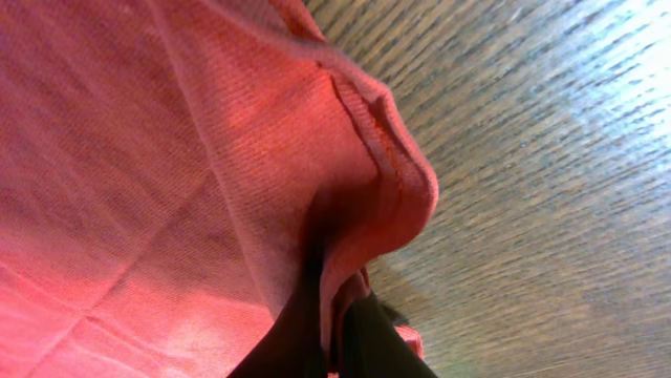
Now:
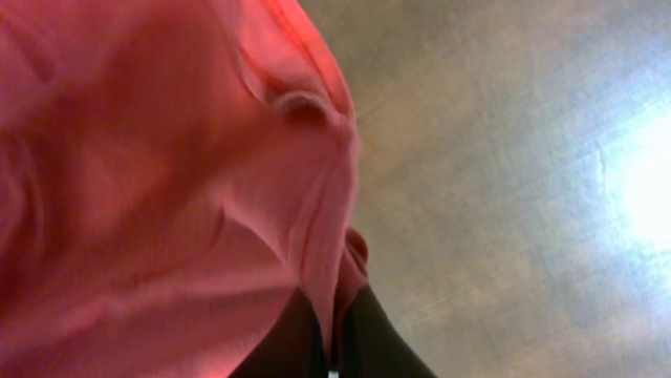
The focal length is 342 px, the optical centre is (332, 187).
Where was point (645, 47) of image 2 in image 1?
out of view
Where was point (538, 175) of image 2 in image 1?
[640, 161]
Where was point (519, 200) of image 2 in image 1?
[584, 211]
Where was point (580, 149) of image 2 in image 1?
out of view
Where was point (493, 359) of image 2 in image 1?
out of view
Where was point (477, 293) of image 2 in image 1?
[489, 345]
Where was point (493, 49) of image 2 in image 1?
out of view
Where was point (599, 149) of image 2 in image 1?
out of view
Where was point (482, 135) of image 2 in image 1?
[505, 81]
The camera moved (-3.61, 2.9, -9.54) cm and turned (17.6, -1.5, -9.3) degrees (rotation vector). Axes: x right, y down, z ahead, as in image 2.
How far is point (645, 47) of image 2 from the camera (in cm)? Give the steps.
In image 1: out of view, so can't triangulate
Estimated depth ≈ 13.2 cm
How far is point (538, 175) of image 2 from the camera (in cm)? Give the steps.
In image 1: (640, 161)
Lens distortion: small
Corrected for the turn = (640, 161) rotated by (-17.6, 1.5, 9.3) degrees = (664, 323)
Shift in y = 323 − 175 = 148 px
Pixels from centre = 323 − 187 = 136 px
Depth = (focal length × move down − pixels from centre × move ahead) / shift = (342 × 2.9 − 136 × (-9.54)) / 148 = (991.8 − (-1297.44)) / 148 = 2289.24 / 148 = 15.5 cm
